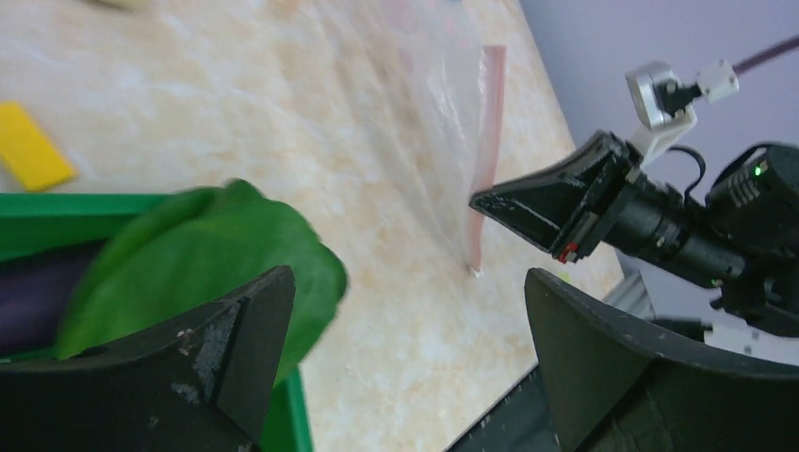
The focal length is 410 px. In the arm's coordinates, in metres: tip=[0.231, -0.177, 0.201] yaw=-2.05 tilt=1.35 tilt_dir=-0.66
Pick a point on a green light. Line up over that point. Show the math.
Green light: pixel (760, 167)
Spot straight below the gripper: (311, 310)
Offset right in the image ≈ 0.228 m
Offset up in the image ≈ 0.099 m
Image right, in the arm's axes = (cos(yaw), sin(yaw)) = (cos(-2.05), sin(-2.05)) = (-0.461, -0.887)
Image up, in the arm's axes = (-sin(yaw), cos(yaw)) = (0.887, -0.461)
Move = offset right × image right + offset up × image up = 0.228 × (-0.461, -0.887) + 0.099 × (0.887, -0.461) = (-0.017, -0.248) m
New position = tip + move = (0.231, -0.177) + (-0.017, -0.248) = (0.214, -0.425) m
Distance to move = √((-0.017)² + (-0.248)²) = 0.249 m
Lined up already (within 0.02 m)? 0.249 ≥ 0.02, so no
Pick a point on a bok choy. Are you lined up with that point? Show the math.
Bok choy: pixel (207, 254)
Spot straight below the gripper: (311, 310)
Offset right in the image ≈ -0.052 m
Offset up in the image ≈ 0.019 m
Image right, in the arm's axes = (cos(yaw), sin(yaw)) = (cos(-2.05), sin(-2.05)) = (-0.461, -0.887)
Image up, in the arm's axes = (-sin(yaw), cos(yaw)) = (0.887, -0.461)
Move = offset right × image right + offset up × image up = -0.052 × (-0.461, -0.887) + 0.019 × (0.887, -0.461) = (0.041, 0.037) m
New position = tip + move = (0.231, -0.177) + (0.041, 0.037) = (0.272, -0.140) m
Distance to move = √(0.041² + 0.037²) = 0.055 m
Lined up (within 0.02 m)? 0.055 ≥ 0.02, so no
